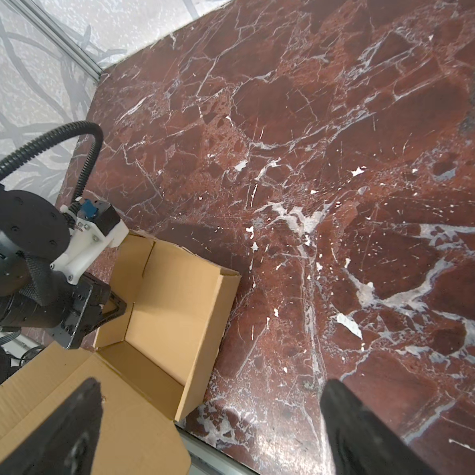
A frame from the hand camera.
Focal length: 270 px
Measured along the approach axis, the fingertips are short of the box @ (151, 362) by 8.0 inches.
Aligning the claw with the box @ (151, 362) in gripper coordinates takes 2.9 inches to the left and 9.0 inches down.
